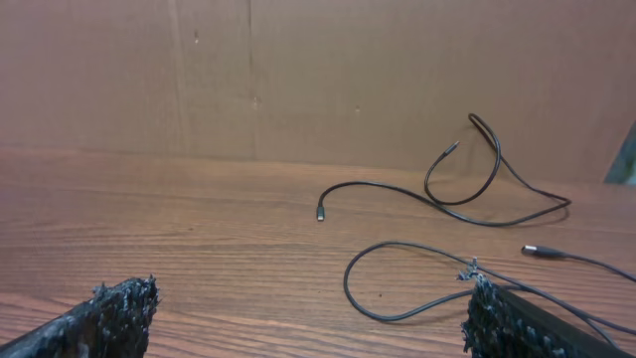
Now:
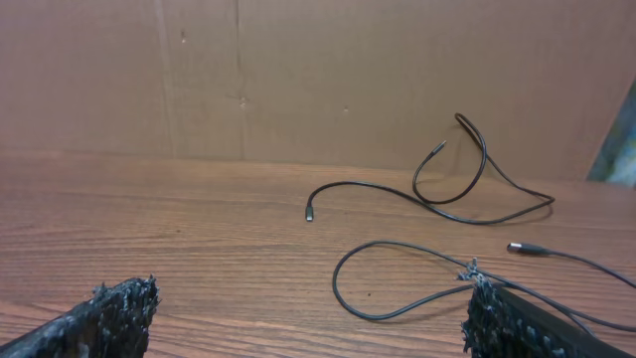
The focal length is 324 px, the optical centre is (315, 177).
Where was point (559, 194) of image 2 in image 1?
[576, 196]
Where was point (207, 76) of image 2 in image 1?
[219, 75]
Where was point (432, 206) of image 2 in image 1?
[445, 207]
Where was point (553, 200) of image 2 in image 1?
[569, 202]
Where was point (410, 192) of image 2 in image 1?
[422, 193]
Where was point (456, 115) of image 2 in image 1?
[470, 116]
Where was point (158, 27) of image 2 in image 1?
[172, 27]
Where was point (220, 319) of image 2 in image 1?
[232, 317]
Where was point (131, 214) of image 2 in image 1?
[145, 212]
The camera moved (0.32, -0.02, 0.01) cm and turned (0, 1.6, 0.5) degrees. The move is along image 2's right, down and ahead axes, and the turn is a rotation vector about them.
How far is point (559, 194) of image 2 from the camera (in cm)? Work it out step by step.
In image 1: (576, 196)
Lens distortion: small
Corrected for the turn = (576, 196) rotated by (0, -1.6, -0.5) degrees = (562, 193)
Shift in x = 562 - 559 = 3 px, too small to triangulate
Depth by eye ≈ 55.4 cm
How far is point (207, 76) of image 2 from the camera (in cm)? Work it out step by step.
In image 1: (219, 75)
Lens distortion: small
Corrected for the turn = (219, 75) rotated by (0, -1.6, -0.5) degrees = (208, 75)
Shift in x = 208 - 207 = 1 px, too small to triangulate
Depth by eye ≈ 58.1 cm
